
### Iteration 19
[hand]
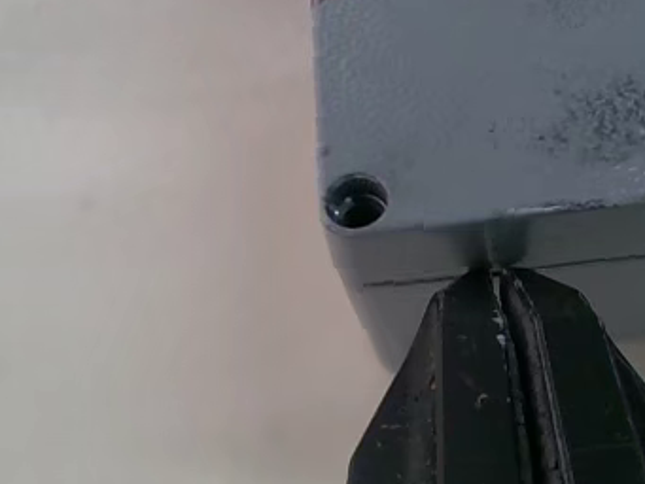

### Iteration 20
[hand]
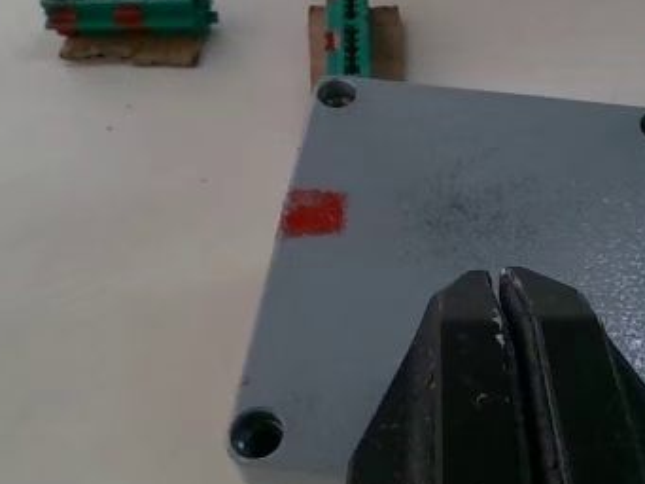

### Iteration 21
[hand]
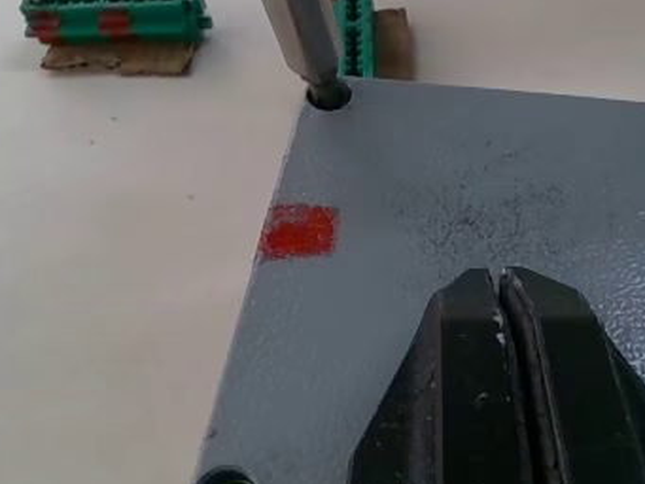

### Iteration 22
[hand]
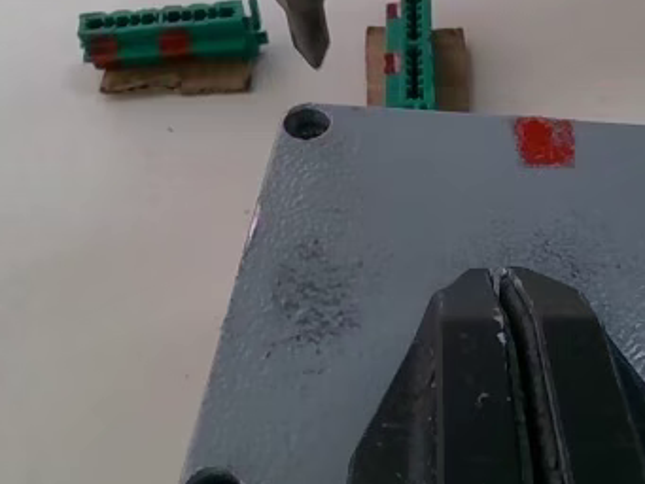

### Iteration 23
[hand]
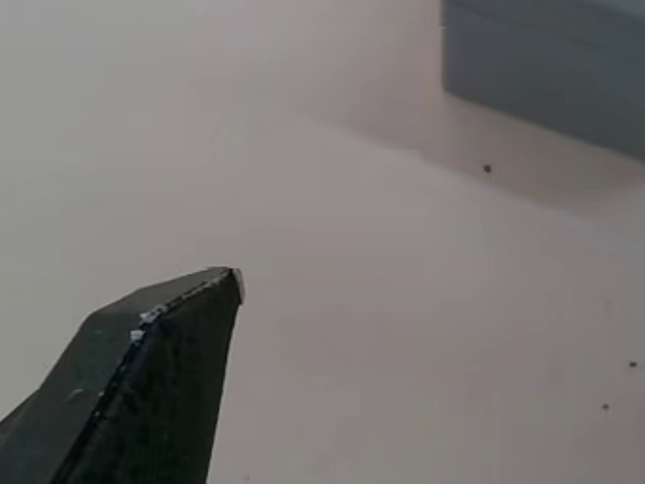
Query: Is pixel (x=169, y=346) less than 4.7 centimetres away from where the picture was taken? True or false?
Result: False
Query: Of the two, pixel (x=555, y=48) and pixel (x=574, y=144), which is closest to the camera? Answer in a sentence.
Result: Pixel (x=555, y=48) is nearer.
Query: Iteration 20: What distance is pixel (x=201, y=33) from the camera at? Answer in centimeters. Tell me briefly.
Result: Around 20.0 centimetres.
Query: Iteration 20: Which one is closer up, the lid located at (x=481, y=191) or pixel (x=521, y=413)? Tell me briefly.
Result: Closer: pixel (x=521, y=413)
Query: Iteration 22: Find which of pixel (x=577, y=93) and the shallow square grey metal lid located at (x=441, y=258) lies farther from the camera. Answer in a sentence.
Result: It would be pixel (x=577, y=93).
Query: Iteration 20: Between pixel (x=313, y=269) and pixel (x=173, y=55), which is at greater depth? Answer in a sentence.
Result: Pixel (x=173, y=55) is more distant.
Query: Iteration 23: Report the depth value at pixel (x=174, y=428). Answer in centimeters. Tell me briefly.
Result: Roughly 7.8 centimetres from the viewpoint.
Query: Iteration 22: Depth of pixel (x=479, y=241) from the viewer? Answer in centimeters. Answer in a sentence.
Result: I'd say 10.5 centimetres.
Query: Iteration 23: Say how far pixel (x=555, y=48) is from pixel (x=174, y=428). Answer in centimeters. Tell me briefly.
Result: Approximately 14.8 centimetres.
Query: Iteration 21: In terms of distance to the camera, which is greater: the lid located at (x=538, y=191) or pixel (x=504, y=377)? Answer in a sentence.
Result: That would be the lid located at (x=538, y=191).
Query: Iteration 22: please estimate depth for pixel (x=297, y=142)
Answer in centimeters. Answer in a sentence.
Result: I'd estimate 11.9 centimetres.
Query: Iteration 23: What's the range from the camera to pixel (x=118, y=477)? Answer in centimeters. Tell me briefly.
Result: Around 6.7 centimetres.
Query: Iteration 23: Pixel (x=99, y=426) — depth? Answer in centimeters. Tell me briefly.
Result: Estimated at 6.5 centimetres.
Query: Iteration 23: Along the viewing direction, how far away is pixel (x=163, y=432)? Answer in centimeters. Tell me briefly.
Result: Roughly 7.5 centimetres.
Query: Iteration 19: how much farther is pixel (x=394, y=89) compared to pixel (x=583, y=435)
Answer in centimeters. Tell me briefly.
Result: About 3.1 centimetres further away.
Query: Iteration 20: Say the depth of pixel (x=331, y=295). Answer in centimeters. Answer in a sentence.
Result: That's 11.2 centimetres.
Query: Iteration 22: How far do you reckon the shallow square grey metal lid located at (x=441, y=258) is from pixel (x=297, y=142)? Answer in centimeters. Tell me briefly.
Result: Around 3.1 centimetres.
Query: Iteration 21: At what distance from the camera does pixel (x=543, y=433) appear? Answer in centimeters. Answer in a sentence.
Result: I'd say 6.1 centimetres.
